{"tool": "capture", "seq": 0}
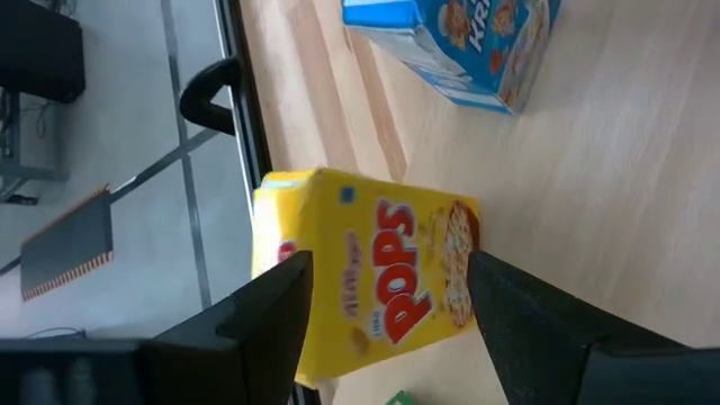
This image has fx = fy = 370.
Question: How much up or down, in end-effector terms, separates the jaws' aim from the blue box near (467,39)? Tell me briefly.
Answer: Roughly 6.8 cm up.

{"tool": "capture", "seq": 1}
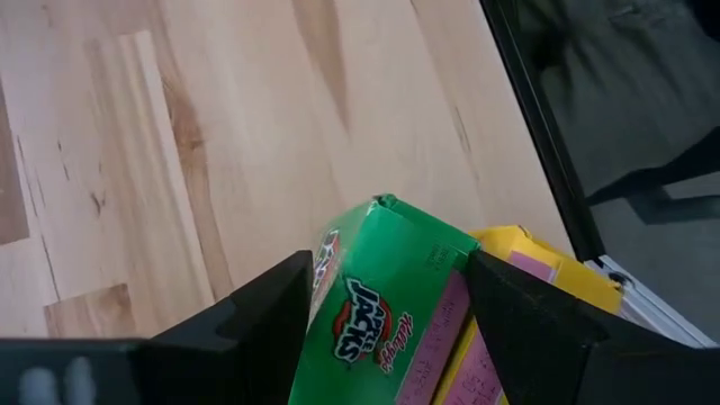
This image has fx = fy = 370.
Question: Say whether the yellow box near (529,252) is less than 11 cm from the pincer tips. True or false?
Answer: true

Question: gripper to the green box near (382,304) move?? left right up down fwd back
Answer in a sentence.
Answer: The fingertips need to go 0.4 cm left, 0.9 cm down and 0.5 cm back.

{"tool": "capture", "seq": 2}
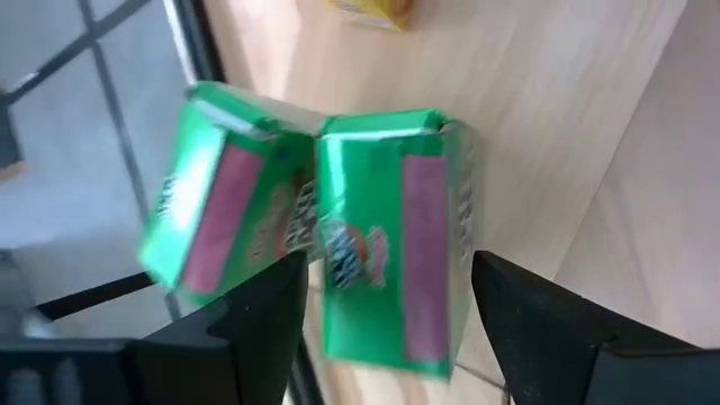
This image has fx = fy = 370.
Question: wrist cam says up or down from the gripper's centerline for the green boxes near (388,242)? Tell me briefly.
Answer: Up from the camera's view.

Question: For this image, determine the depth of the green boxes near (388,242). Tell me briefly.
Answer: The camera is 10.1 cm from the green boxes near (388,242).

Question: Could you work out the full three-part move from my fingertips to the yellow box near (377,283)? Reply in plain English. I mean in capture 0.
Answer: 0.4 cm left, 2.4 cm down and 3.0 cm forward in the gripper frame.

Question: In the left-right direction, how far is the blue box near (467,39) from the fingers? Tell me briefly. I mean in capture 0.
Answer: 3.2 cm right, roughly.

